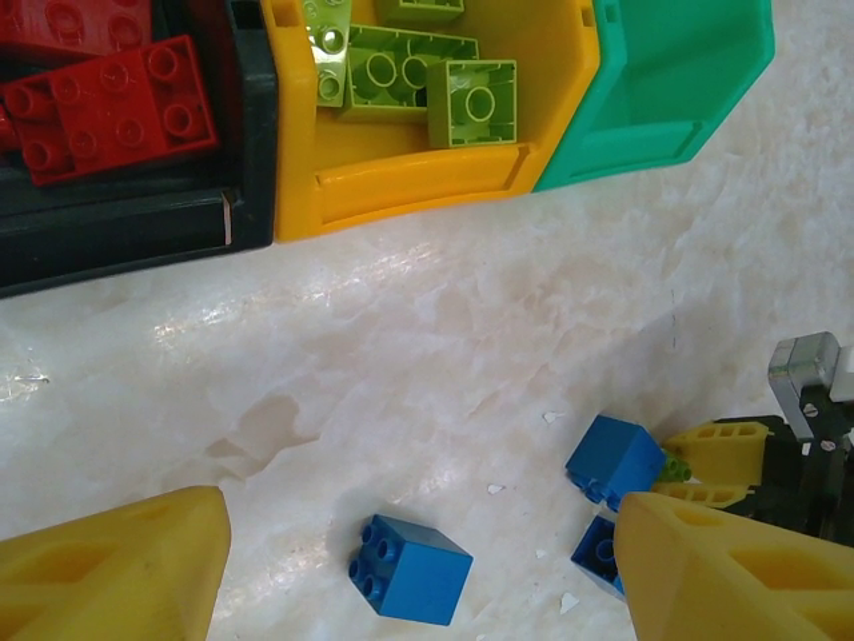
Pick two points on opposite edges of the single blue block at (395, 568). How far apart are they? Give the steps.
Actual size ≈ 5.2 cm
Endpoints: (353, 554), (462, 590)
Apparent size = √((462 - 353)² + (590 - 554)²) = 115 px
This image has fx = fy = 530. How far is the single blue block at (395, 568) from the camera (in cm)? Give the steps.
Depth = focal length × actual size / apparent size = 530 × 5.2 / 115 = 24.0 cm
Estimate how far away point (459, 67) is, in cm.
20.2
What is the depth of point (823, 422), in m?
0.24
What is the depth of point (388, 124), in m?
0.23
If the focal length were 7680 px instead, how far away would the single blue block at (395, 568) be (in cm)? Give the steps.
Depth = focal length × actual size / apparent size = 7680 × 5.2 / 115 = 347.3 cm
